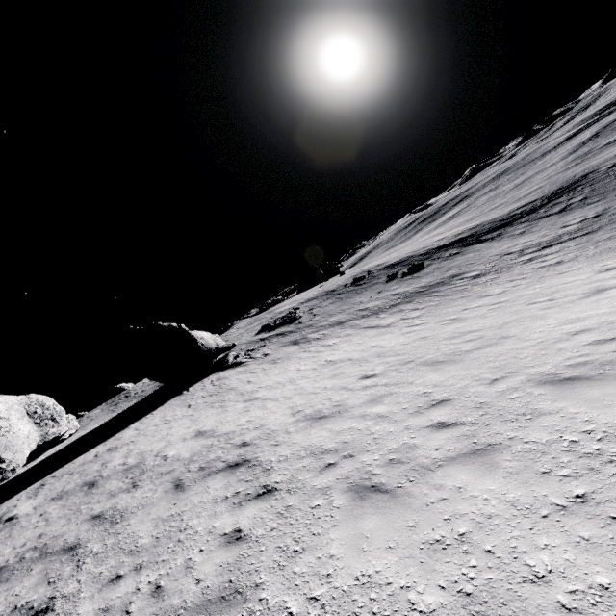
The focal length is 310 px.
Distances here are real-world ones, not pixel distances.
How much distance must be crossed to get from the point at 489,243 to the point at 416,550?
3405 cm

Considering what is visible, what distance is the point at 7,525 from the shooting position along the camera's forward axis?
1073 cm

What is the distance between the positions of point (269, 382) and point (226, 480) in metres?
8.49

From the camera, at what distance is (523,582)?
278 centimetres

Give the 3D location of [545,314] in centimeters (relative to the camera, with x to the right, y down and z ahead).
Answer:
(805, 21, 1045)

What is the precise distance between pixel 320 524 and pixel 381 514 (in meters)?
0.98

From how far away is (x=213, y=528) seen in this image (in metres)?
5.66

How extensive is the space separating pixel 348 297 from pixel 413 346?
21784 millimetres

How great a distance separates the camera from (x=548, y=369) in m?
6.50

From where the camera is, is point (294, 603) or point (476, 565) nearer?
point (476, 565)

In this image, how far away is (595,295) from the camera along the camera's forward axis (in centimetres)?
1033

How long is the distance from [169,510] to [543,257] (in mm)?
24443

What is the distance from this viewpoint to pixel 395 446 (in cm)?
593

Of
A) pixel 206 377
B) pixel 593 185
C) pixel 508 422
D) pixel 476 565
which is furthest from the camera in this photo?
pixel 593 185

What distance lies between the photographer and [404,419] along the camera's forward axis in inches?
269

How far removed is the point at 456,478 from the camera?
441cm

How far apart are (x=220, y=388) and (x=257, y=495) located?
42.8 ft

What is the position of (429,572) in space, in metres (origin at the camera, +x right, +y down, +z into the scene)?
(1.28, 2.77, 3.23)

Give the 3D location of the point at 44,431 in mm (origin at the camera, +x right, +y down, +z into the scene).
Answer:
(-18509, 8696, 21656)

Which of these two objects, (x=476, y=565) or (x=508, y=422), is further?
(x=508, y=422)

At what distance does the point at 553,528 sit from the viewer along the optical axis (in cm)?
314

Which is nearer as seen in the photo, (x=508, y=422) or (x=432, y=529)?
(x=432, y=529)

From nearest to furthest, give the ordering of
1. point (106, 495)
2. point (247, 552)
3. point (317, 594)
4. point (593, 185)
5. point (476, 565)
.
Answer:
point (476, 565), point (317, 594), point (247, 552), point (106, 495), point (593, 185)
